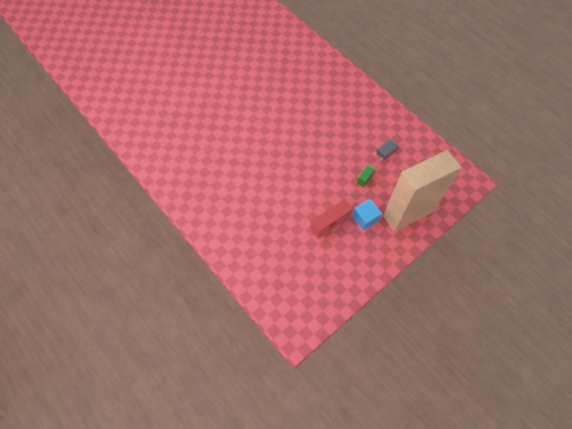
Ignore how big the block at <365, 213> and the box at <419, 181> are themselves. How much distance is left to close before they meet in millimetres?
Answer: 18 mm
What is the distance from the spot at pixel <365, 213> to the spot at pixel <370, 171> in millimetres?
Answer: 120 mm
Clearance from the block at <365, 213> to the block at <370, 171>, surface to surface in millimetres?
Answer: 52 mm
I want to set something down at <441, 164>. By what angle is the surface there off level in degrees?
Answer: 0°
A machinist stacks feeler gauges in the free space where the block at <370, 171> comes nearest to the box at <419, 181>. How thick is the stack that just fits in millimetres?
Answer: 84 mm
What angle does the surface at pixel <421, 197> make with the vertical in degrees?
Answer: 0°
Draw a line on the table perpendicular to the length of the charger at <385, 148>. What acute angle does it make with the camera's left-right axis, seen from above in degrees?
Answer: 50°
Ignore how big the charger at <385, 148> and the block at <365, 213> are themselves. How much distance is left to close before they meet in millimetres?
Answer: 126 mm
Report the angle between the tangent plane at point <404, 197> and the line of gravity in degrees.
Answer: 0°
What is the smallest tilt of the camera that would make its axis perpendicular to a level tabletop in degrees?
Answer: 25°
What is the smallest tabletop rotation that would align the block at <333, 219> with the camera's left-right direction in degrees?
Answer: 35°
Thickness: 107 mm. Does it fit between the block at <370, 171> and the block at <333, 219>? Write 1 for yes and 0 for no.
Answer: 0
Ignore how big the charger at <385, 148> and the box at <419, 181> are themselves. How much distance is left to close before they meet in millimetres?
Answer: 124 mm
